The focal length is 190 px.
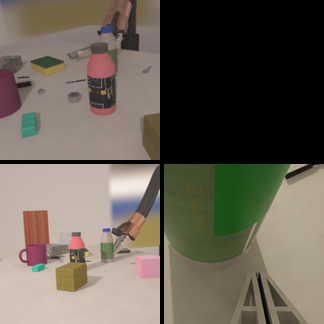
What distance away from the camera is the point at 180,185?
1.60 inches

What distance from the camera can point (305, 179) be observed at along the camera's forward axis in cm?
14.1

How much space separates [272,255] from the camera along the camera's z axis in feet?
0.368

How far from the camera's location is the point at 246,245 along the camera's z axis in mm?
87

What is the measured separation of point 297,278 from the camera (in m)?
0.109

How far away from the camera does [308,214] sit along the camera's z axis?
0.128 metres

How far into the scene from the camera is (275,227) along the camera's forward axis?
120 mm

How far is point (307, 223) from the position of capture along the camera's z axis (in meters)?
0.125

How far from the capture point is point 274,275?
10.7 cm
